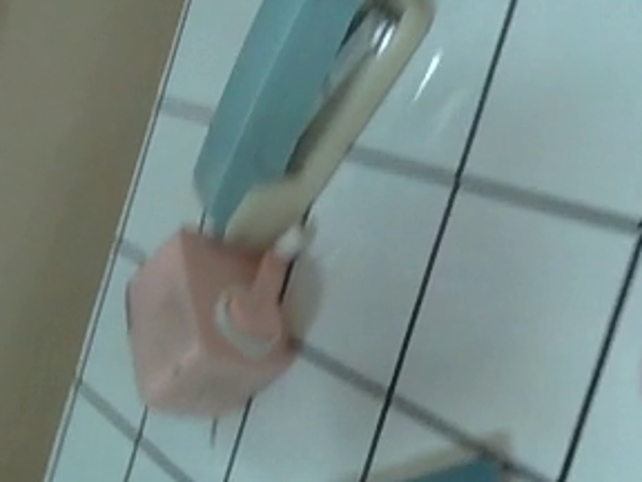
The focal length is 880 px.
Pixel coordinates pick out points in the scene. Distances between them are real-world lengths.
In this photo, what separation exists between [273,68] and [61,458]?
35.7 cm

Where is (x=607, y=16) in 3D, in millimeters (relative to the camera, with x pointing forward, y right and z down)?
(335, 111, -88)

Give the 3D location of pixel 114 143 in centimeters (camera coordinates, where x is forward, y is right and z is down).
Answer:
(65.4, -14.3, -6.8)

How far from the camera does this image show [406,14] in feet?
1.37

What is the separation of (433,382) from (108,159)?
36.6 cm

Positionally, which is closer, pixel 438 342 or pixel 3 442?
pixel 438 342

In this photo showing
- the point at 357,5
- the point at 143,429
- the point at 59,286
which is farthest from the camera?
the point at 59,286

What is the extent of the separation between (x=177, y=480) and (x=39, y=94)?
281mm

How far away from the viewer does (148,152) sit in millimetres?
619

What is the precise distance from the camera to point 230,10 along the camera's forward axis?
1.872 feet

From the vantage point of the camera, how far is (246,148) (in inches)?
16.77

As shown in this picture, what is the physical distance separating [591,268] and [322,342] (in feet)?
0.51

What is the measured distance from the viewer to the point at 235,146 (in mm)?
425

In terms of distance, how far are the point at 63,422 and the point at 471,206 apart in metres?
0.39

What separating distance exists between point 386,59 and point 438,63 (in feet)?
0.09

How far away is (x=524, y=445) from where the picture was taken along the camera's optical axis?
1.061 feet

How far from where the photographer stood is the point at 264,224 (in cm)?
45.8

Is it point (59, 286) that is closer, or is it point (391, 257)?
point (391, 257)

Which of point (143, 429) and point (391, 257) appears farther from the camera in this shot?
point (143, 429)

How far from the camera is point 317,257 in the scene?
448 mm

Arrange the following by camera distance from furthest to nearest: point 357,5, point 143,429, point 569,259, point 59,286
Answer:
point 59,286
point 143,429
point 357,5
point 569,259

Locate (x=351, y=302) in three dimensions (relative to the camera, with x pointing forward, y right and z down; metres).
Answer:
(0.421, 0.015, 0.029)

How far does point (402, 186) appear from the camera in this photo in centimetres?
40.9
